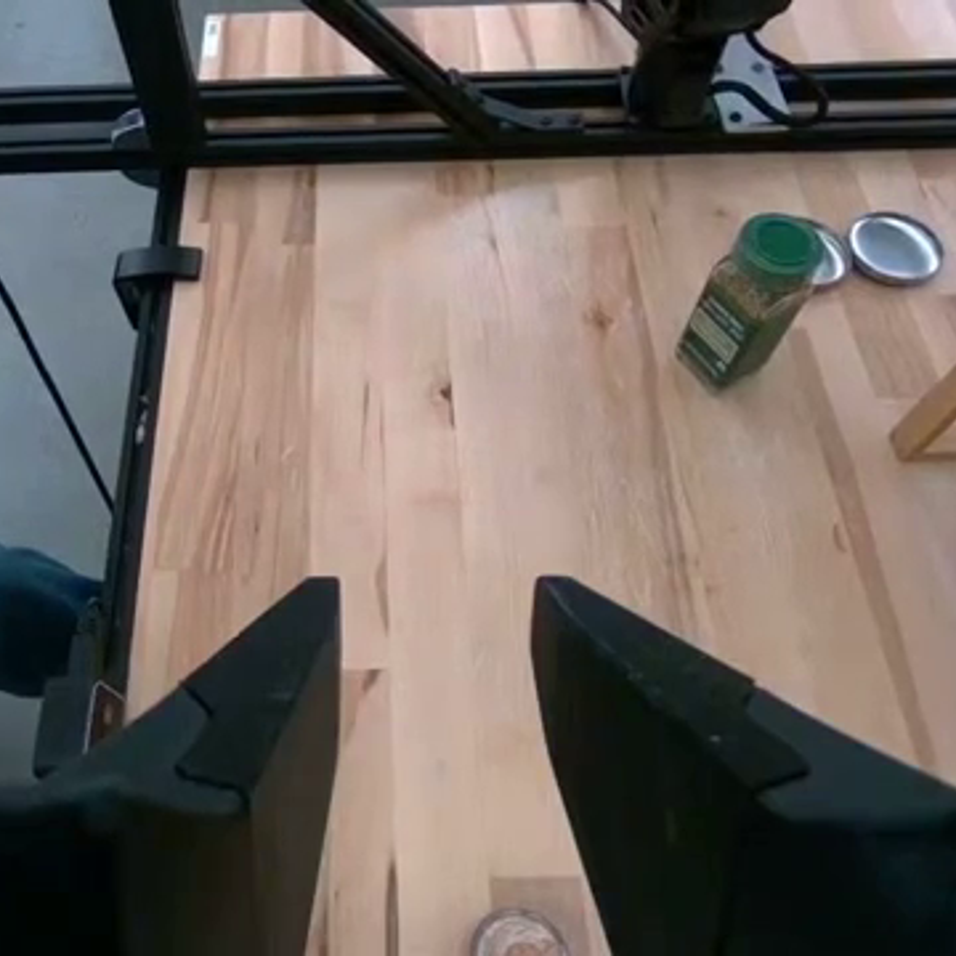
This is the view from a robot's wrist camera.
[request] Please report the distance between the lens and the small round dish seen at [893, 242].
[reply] 58.4 cm
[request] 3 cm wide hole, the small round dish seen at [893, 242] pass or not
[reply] No
